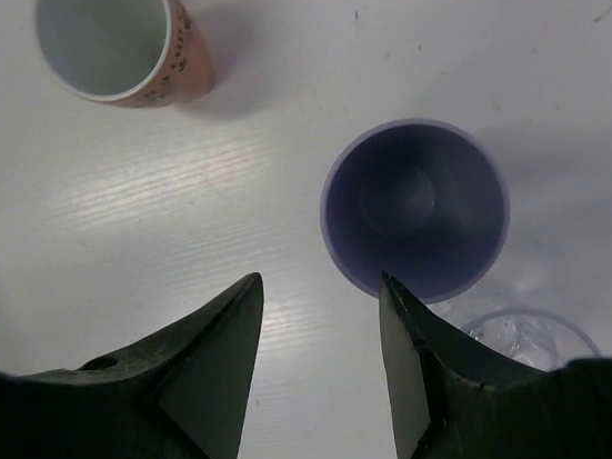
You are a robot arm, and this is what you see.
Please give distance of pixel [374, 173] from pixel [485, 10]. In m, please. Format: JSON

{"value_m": 0.120}

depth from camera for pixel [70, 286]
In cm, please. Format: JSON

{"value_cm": 32.0}

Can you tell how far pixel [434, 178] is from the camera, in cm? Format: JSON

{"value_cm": 26.6}

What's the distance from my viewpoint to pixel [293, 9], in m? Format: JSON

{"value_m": 0.275}

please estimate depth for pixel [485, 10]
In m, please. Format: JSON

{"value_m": 0.260}

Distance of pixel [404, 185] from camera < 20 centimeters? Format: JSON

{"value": false}

